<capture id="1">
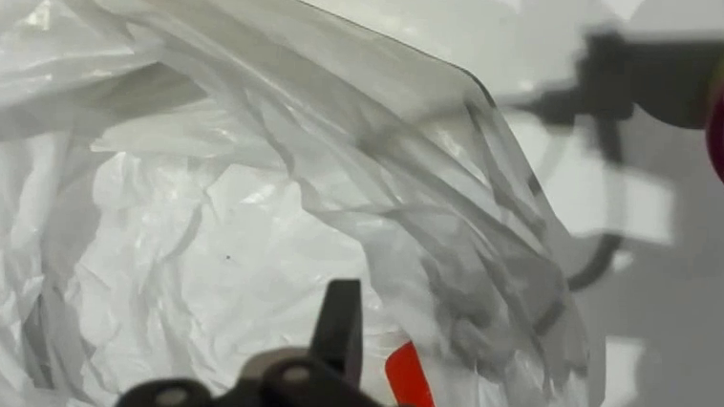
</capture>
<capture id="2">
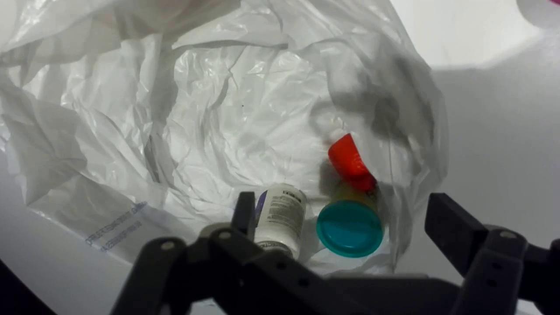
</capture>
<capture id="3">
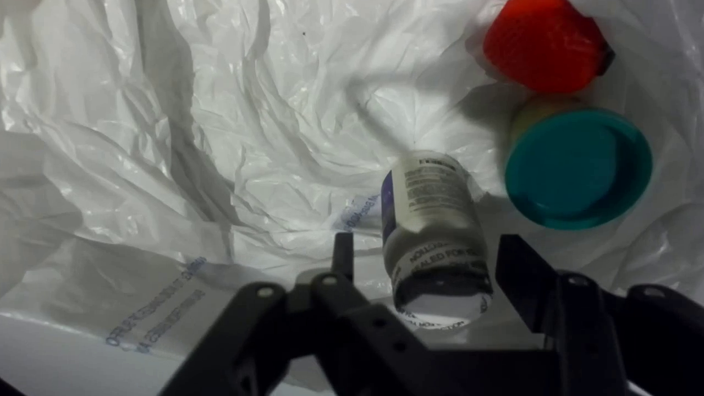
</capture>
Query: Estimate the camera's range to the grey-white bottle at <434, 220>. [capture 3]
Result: 6.8 inches
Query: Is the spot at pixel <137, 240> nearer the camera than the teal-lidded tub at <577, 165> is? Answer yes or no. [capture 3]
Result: no
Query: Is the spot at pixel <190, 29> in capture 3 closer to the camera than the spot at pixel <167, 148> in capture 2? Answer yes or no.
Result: yes
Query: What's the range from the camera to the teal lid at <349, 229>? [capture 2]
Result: 9.9 inches
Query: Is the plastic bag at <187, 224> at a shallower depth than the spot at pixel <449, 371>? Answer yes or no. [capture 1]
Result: no
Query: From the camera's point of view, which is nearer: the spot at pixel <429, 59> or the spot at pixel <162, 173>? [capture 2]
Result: the spot at pixel <429, 59>
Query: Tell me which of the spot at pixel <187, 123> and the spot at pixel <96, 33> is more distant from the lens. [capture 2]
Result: the spot at pixel <187, 123>
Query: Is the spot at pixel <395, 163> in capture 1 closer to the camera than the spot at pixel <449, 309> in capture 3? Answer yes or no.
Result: no
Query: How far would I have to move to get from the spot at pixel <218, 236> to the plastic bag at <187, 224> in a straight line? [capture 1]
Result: 0.6 inches
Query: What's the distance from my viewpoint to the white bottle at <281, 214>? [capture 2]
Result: 10.8 inches
